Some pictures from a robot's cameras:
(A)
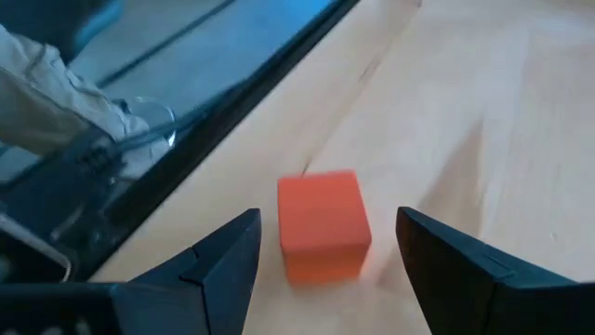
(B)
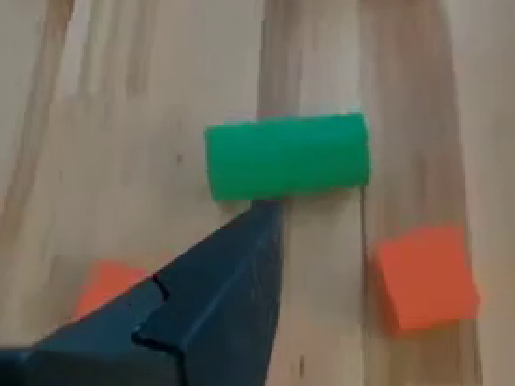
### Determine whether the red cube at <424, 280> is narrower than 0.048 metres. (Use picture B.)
yes

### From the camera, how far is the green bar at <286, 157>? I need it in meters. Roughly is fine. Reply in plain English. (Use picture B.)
Estimated at 0.23 metres.

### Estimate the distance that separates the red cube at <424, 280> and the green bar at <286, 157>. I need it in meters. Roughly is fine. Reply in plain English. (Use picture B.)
It's about 0.07 metres.

